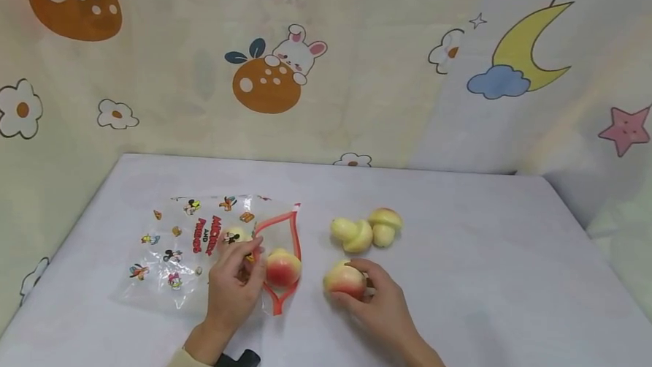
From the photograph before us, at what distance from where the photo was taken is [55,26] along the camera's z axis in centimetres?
48.0

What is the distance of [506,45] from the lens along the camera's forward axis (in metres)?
0.60

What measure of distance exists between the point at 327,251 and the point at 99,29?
573 millimetres

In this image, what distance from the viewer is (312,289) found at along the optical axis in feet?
1.93

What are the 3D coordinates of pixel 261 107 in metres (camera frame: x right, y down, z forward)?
(-0.132, -0.172, 0.671)

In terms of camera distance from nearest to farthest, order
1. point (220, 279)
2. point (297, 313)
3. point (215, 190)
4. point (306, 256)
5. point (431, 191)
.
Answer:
point (220, 279) < point (297, 313) < point (306, 256) < point (215, 190) < point (431, 191)

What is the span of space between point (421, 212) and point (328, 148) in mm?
243

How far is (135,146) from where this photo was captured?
748 mm

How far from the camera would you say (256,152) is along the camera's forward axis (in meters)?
0.79

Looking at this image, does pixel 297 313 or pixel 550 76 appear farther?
pixel 550 76

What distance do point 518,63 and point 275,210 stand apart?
515 millimetres

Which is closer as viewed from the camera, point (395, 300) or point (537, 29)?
point (395, 300)

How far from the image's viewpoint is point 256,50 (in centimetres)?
57.4

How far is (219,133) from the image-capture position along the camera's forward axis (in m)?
0.73

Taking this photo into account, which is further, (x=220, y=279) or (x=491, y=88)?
(x=491, y=88)

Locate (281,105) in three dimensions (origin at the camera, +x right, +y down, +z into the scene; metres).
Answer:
(-0.088, -0.174, 0.661)

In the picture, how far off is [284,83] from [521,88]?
443 millimetres

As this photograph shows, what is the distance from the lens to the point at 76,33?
1.630ft

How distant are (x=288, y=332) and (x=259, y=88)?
0.47m

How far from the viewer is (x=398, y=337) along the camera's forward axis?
473 mm

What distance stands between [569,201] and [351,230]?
1.690ft

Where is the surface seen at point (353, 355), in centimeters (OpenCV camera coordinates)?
(3.6, 26.6, 50.9)

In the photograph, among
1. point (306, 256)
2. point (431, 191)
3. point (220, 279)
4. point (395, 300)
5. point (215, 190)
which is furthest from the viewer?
point (431, 191)
